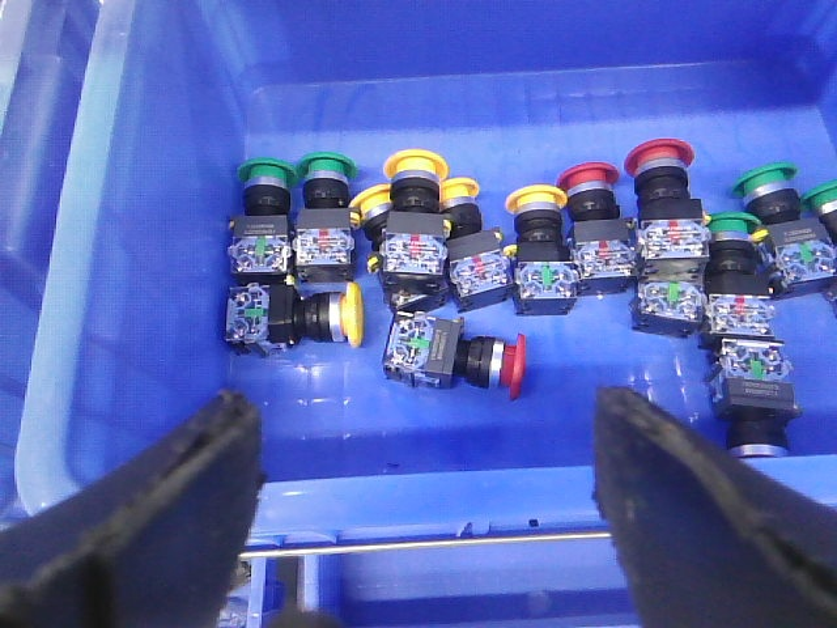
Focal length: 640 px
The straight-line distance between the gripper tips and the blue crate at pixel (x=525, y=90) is 39cm.
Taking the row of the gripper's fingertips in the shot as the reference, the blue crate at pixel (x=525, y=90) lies above it.
